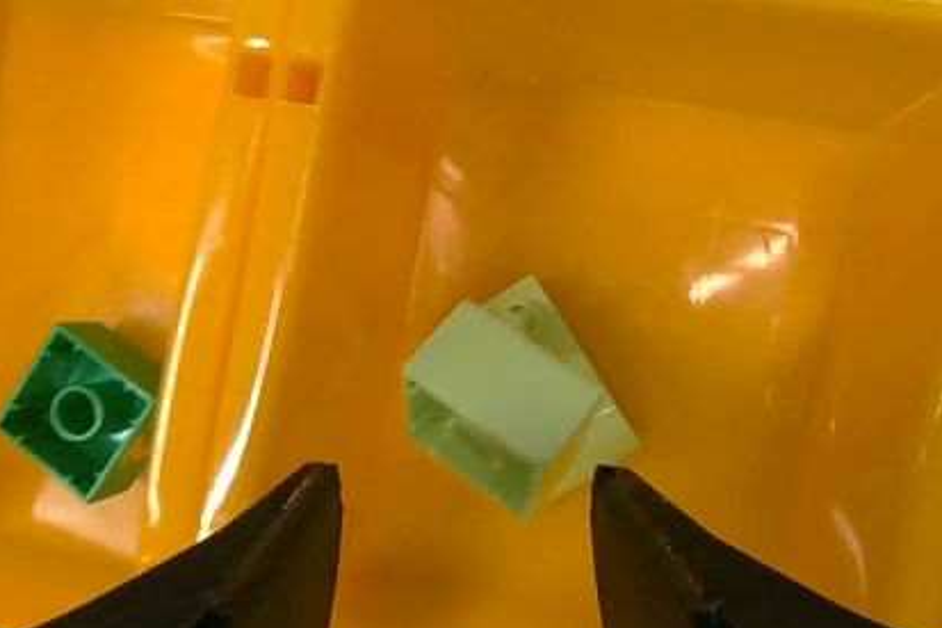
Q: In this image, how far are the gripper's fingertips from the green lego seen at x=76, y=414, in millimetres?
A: ~114 mm.
